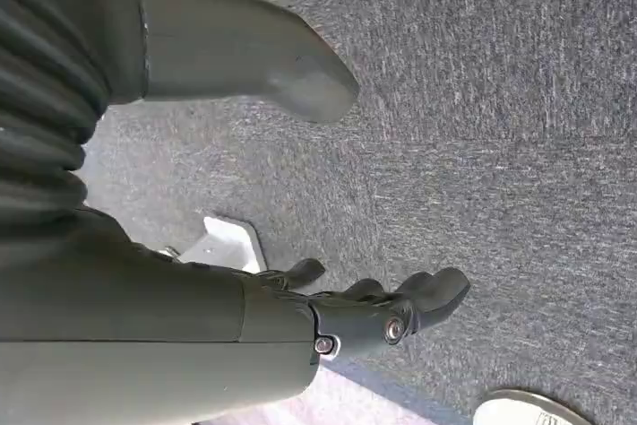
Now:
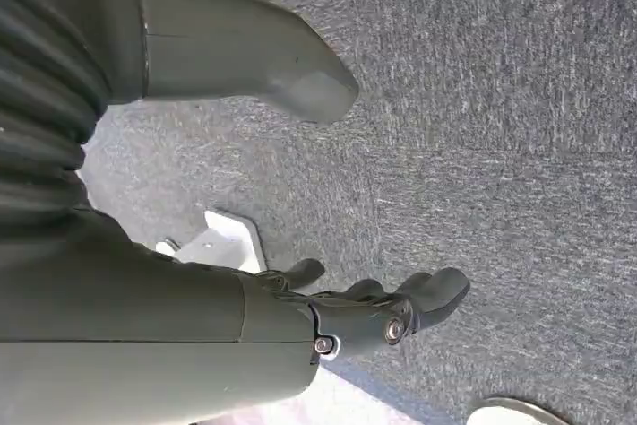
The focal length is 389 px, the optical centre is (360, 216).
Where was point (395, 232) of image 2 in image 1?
[394, 228]
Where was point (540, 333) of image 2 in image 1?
[543, 321]
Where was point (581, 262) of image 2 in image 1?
[580, 247]
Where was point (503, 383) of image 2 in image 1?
[508, 374]
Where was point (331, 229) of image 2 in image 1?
[329, 228]
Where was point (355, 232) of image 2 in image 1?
[354, 230]
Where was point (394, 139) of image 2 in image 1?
[389, 134]
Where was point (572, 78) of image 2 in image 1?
[561, 63]
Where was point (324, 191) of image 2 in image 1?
[322, 190]
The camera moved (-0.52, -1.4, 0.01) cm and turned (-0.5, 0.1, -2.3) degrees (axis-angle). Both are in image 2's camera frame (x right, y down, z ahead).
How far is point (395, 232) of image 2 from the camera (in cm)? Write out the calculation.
Match in image 1: (394, 228)
Lens distortion: small
Without the rotation = (394, 228) rotated by (0.5, -0.1, 2.3) degrees = (393, 226)
Parallax in y = 226 - 232 = -6 px, too small to triangulate
Estimated depth: about 81.3 cm
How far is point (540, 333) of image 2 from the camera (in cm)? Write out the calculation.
Match in image 1: (543, 321)
Lens distortion: small
Without the rotation = (543, 321) rotated by (0.5, -0.1, 2.3) degrees = (537, 324)
Parallax in y = 324 - 333 = -9 px, too small to triangulate
Estimated depth: about 67.8 cm
